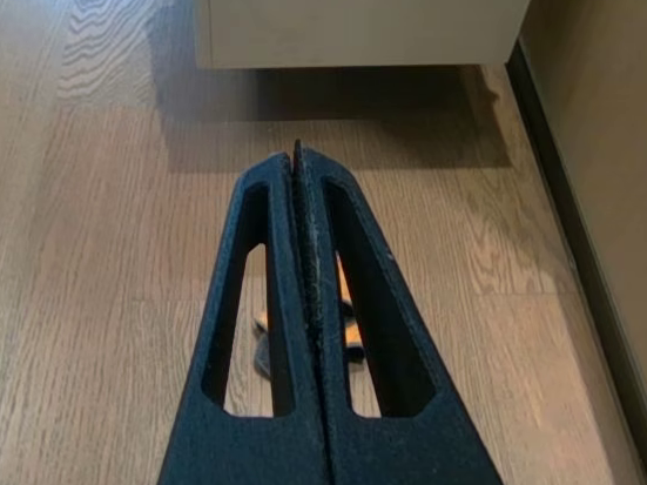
> Compared with the point at (x=176, y=119), is the point at (x=615, y=357) closer to the camera? (yes/no)
yes
> Compared with the point at (x=514, y=223), is the point at (x=122, y=2) closer to the camera? (yes/no)
no
> How far does the point at (x=586, y=395) lie from the point of view of this shot in mm? Just the number.
828
> what is distance of the point at (x=150, y=440) to the camera
Measure in mm. Just the number.
752
> What's the camera's distance to the point at (x=137, y=298) in mm? Just the number.
833
